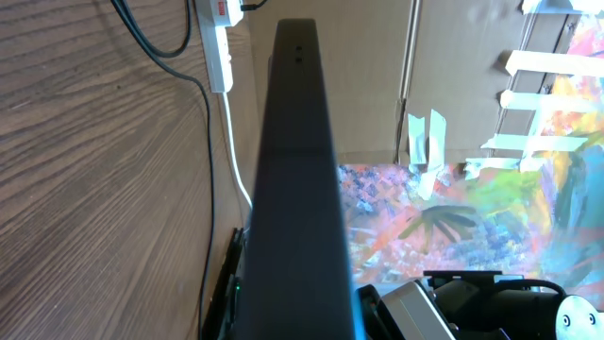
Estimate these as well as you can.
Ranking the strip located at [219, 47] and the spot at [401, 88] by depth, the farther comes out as the spot at [401, 88].
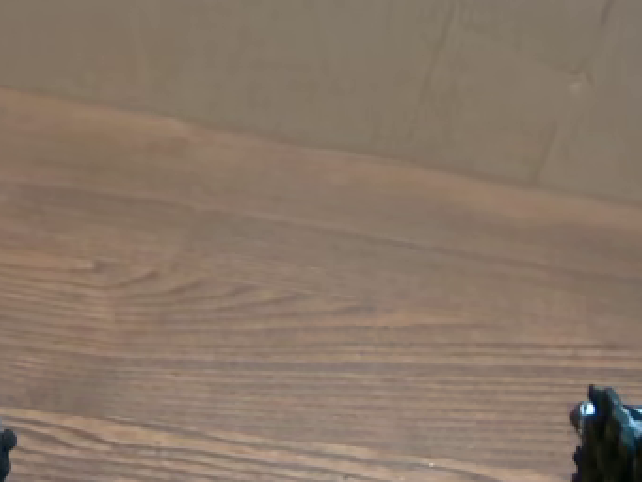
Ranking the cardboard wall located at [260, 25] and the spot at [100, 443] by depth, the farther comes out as the cardboard wall located at [260, 25].
